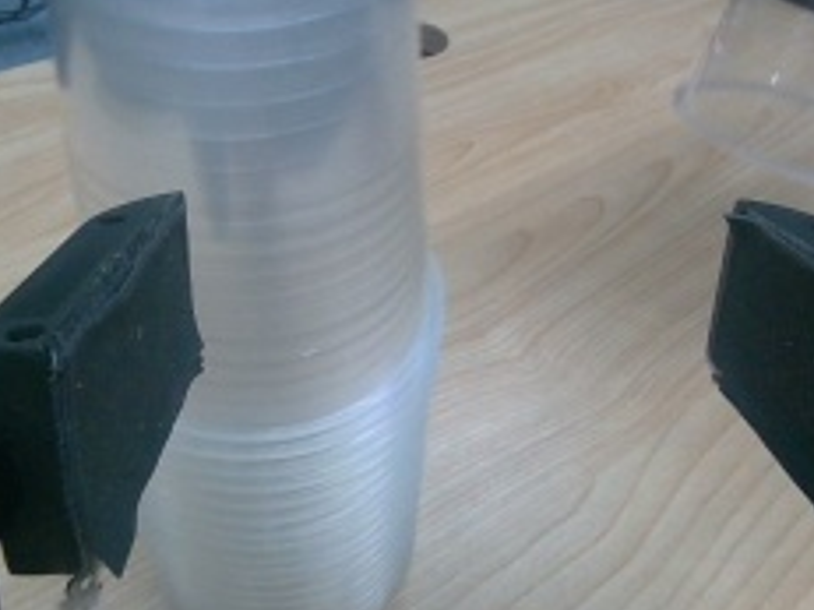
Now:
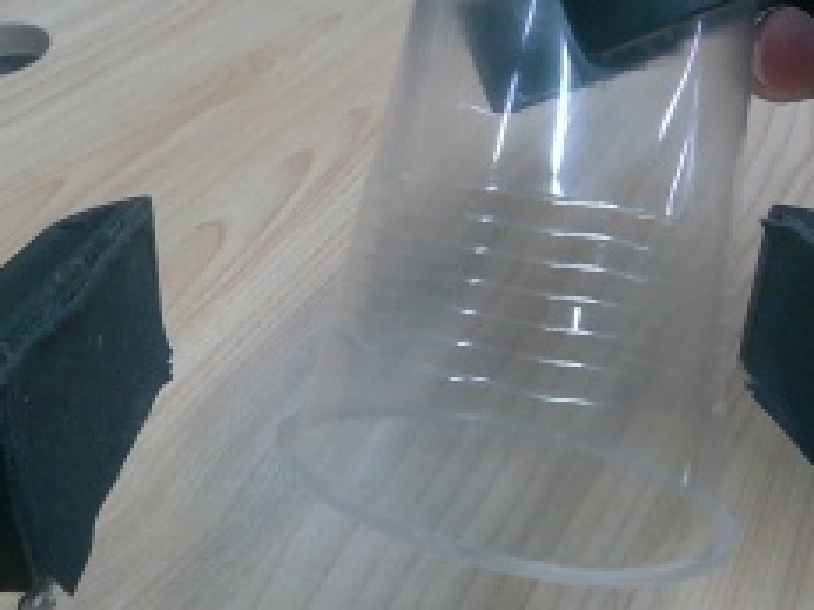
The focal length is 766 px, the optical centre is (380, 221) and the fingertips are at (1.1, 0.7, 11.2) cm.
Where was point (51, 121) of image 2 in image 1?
[456, 99]
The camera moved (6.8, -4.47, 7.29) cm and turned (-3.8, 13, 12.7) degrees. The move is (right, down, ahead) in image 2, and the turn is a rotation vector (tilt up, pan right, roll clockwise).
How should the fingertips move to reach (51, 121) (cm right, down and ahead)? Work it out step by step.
In image 1: (456, 99)
Lens distortion: small
With the camera's turn undone = (456, 99) rotated by (3.8, -13, -12.7) degrees = (247, 51)
Parallax in x = 247 - 51 = 196 px
Pixels from centre = 247 - 380 = -133 px
Depth = (focal length * move right - pixels from centre * move ahead) / parallax = (766 * 6.8 - (-133) * 7.29) / 196 = (5208.8 - (-969.57)) / 196 = 6178.37 / 196 = 31.5 cm
Right of the camera = (x - centre x) * depth / focal length = (51 - 380) * 31.5 / 766 = -13.5 cm
Down from the camera = (y - centre y) * depth / focal length = (121 - 221) * 31.5 / 766 = -4.1 cm
From the fingertips = (right, down, depth) - fingertips = (-13.5, -4.1, 31.5) - (1.1, 0.7, 11.2) = (-14.6, -4.8, 20.3) cm
Between the fingers? no
